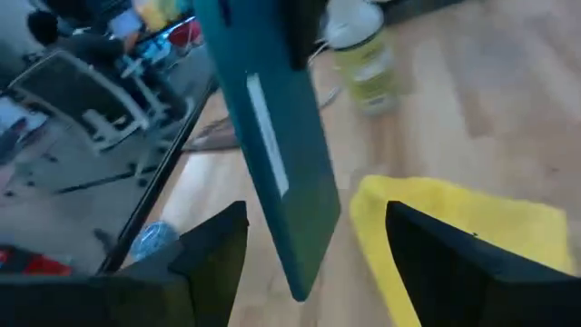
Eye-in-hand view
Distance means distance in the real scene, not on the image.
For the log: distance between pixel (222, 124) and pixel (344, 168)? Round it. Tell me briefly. Roughly 31 centimetres.
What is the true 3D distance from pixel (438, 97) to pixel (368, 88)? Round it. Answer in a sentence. My estimate is 10 centimetres.
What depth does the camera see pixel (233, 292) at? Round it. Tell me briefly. 9 centimetres, roughly.
